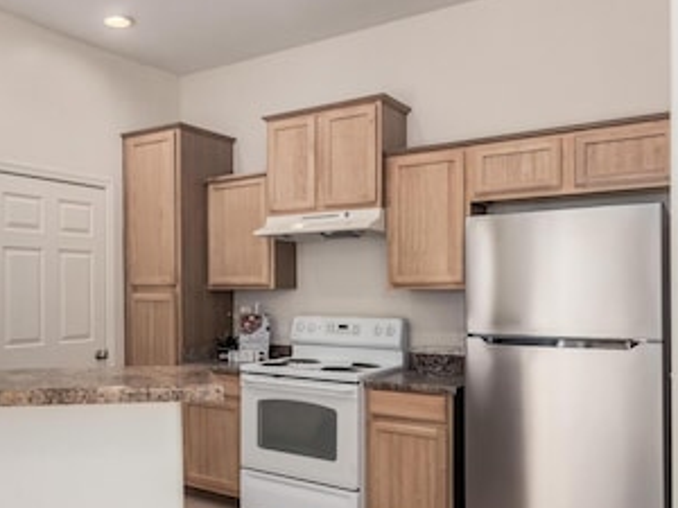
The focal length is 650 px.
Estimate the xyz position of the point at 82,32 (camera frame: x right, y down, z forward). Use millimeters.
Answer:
(-1637, -1407, 3969)

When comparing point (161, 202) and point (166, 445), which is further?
point (161, 202)

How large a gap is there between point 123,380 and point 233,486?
275 cm

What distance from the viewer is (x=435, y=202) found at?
3714 millimetres

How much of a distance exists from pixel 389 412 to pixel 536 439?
2.52ft

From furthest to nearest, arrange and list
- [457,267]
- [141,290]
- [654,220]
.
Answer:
[141,290], [457,267], [654,220]

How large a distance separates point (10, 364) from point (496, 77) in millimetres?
3234

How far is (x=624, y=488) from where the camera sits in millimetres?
2822

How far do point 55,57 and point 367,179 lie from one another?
2.09 metres

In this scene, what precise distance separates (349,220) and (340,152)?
418mm

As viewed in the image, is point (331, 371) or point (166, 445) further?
point (331, 371)

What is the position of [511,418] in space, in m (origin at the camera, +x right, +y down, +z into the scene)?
(0.73, 0.74, 3.03)

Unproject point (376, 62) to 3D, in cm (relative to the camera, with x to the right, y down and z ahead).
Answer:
(19, -120, 430)

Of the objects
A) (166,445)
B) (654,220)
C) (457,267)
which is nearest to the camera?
(166,445)

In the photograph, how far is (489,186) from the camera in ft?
11.8

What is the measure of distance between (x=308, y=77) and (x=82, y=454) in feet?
11.4

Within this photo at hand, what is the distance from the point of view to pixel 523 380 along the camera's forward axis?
3012 mm

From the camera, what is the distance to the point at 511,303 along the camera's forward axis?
3.05 m

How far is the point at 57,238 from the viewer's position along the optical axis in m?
3.87

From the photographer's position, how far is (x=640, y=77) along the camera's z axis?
3.64 metres

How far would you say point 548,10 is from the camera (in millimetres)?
3859

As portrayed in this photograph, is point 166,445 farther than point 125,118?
No

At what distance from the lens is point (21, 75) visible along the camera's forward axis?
366 centimetres
